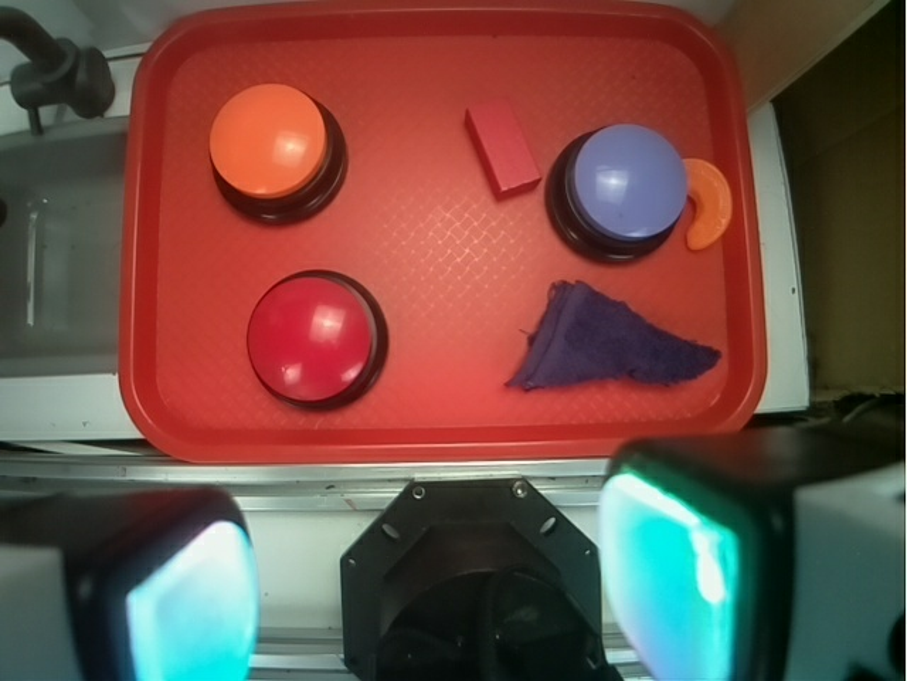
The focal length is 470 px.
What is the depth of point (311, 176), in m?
0.275
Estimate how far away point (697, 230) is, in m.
0.299
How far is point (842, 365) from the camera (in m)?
0.296
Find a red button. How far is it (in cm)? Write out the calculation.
Location: (316, 334)
Endpoints: (248, 339), (384, 339)
Apparent span = 384 − 248 = 136 px
Physical span ≈ 7.7 cm
Depth = focal length × physical span ÷ apparent span = 470 × 7.7 ÷ 136 = 26.6 cm
